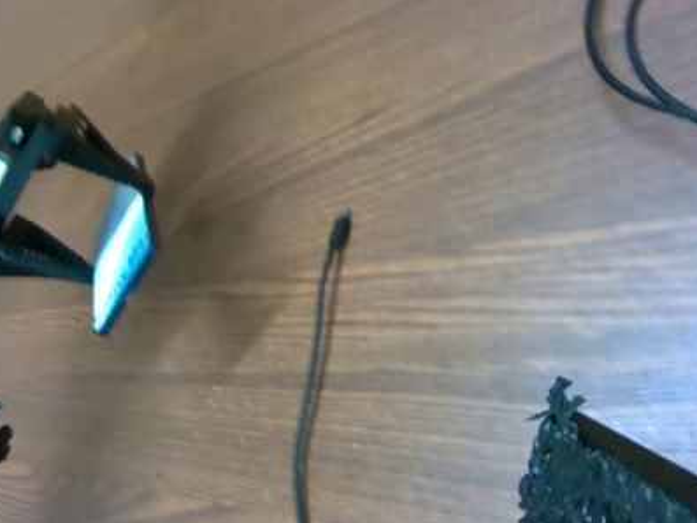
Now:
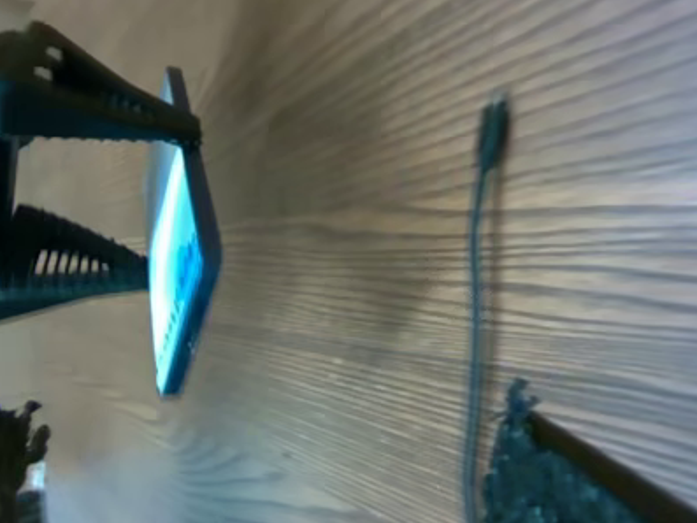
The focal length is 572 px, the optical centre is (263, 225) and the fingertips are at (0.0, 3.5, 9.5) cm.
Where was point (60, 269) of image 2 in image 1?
[38, 257]
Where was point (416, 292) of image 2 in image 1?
[279, 332]
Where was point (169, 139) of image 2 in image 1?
[136, 187]
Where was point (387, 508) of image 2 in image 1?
[235, 495]
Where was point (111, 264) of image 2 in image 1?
[70, 264]
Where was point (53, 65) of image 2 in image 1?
[84, 129]
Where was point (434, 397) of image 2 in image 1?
[283, 401]
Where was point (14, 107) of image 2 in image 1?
[64, 145]
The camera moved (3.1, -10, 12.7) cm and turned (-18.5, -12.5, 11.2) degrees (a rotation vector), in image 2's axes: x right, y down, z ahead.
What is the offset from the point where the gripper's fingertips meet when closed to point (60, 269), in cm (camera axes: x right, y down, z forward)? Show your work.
In image 1: (38, 257)
Lens distortion: small
Without the rotation = (38, 257) rotated by (18.5, 12.5, -11.2) degrees = (162, 103)
Disparity in y = 103 - 269 = -166 px
Pixels from centre = 103 - 225 = -122 px
Depth = (focal length * move down - pixels from centre * move ahead) / disparity = (572 * (-10) - (-122) * 12.7) / (-166) = (-5720 - (-1549.4)) / (-166) = -4170.6 / (-166) = 25.1 cm
Right of the camera = (x - centre x) * depth / focal length = (60 - 263) * 25.1 / 572 = -8.9 cm
Down from the camera = (y - centre y) * depth / focal length = (269 - 225) * 25.1 / 572 = 1.9 cm
From the fingertips = (right, down, depth) - fingertips = (-8.9, 1.9, 25.1) - (0.0, 3.5, 9.5) = (-8.9, -1.6, 15.6) cm
Between the fingers? no
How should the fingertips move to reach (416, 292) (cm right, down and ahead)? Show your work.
In image 1: (279, 332)
Lens distortion: small
Without the rotation = (279, 332) rotated by (18.5, 12.5, -11.2) degrees = (409, 129)
Disparity in y = 129 - 292 = -163 px
Pixels from centre = 129 - 225 = -96 px
Depth = (focal length * move down - pixels from centre * move ahead) / disparity = (572 * (-10) - (-96) * 12.7) / (-163) = (-5720 - (-1219.2)) / (-163) = -4500.8 / (-163) = 27.6 cm
Right of the camera = (x - centre x) * depth / focal length = (416 - 263) * 27.6 / 572 = 7.4 cm
Down from the camera = (y - centre y) * depth / focal length = (292 - 225) * 27.6 / 572 = 3.2 cm
From the fingertips = (right, down, depth) - fingertips = (7.4, 3.2, 27.6) - (0.0, 3.5, 9.5) = (7.4, -0.3, 18.1) cm
Between the fingers? no
